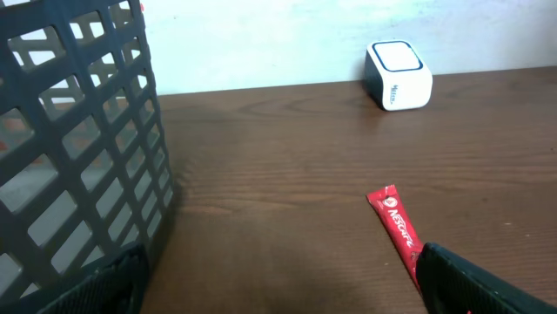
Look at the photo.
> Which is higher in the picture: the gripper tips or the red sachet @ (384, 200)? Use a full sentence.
In the picture, the red sachet @ (384, 200) appears higher than the gripper tips.
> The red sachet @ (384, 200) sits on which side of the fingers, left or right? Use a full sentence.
For alignment with the red sachet, the direction of travel is right.
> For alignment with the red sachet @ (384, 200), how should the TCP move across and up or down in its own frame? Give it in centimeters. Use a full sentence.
To line the gripper up with the red sachet @ (384, 200) in its own frame, it should move 11.5 cm right and 10.8 cm down.
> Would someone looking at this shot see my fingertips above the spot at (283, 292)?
Yes.
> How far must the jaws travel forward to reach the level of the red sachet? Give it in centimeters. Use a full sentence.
Along where the gripper points, the separation between its tips and the red sachet is 19.0 cm.
